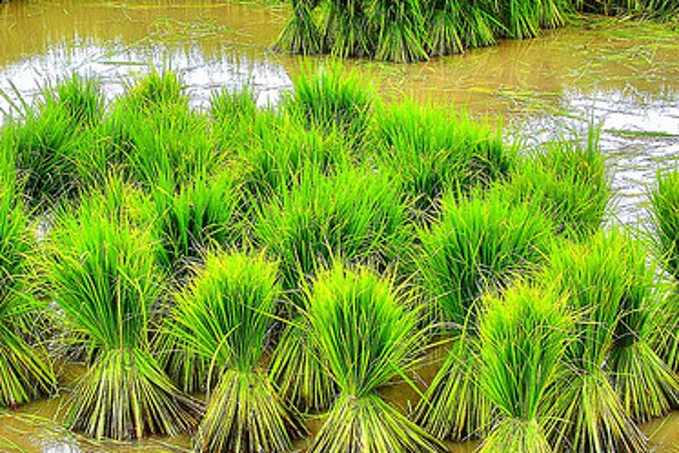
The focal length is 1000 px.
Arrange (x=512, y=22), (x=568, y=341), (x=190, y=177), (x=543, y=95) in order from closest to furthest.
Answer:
(x=568, y=341) < (x=190, y=177) < (x=543, y=95) < (x=512, y=22)

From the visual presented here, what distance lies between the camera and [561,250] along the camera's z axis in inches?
126

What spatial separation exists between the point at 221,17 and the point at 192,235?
520 cm

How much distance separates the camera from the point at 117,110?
444cm

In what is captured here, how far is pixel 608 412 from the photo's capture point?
119 inches

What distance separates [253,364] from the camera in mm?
2991

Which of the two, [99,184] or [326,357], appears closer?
[326,357]

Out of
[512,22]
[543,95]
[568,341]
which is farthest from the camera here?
[512,22]

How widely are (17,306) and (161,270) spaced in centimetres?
49

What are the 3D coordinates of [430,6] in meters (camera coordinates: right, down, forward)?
(0.63, -1.54, 7.10)

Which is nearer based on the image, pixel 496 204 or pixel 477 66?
pixel 496 204

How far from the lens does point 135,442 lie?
9.85 feet

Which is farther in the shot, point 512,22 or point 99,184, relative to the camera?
point 512,22

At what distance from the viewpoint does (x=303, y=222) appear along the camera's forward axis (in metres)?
3.28

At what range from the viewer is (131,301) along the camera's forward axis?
120 inches

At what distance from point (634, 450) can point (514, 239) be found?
2.41 ft

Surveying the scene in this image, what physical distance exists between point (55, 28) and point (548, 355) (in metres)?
6.20

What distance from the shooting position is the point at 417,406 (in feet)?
10.6

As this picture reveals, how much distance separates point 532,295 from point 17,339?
167 centimetres

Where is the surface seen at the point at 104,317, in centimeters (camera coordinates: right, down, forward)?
(-72, 28, 302)

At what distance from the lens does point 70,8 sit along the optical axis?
8.53 meters

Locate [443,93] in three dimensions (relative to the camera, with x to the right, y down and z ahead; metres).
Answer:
(0.64, -0.82, 6.31)

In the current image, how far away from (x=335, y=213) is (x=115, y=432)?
1.01 metres
